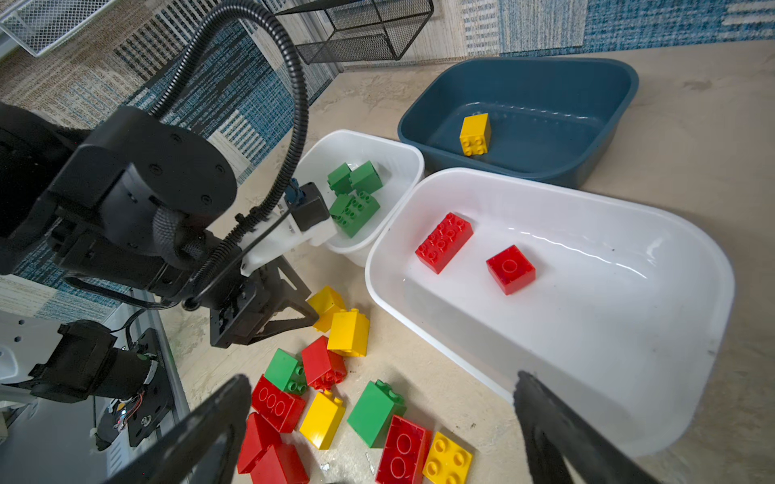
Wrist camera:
In image terms, the vertical direction the blue tub at [555, 103] must move to reach the green lego at [380, 404] is down.
In the photo, the green lego at [380, 404] appears, relative to the blue tub at [555, 103], more to the left.
Moving the blue tub at [555, 103] over to the yellow lego at [321, 422] requires a horizontal shift in the frame to the left.
The yellow lego at [321, 422] is the target; the vertical direction the blue tub at [555, 103] needs to travel in the image is down.
